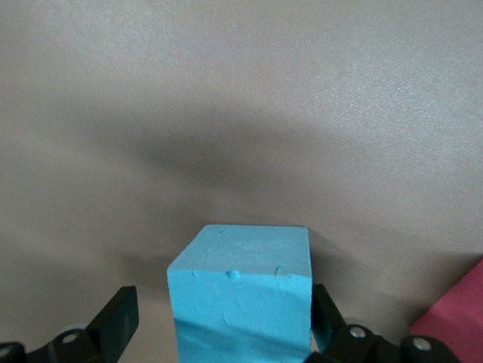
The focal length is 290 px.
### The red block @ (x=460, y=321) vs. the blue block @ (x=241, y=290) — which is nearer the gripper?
the blue block

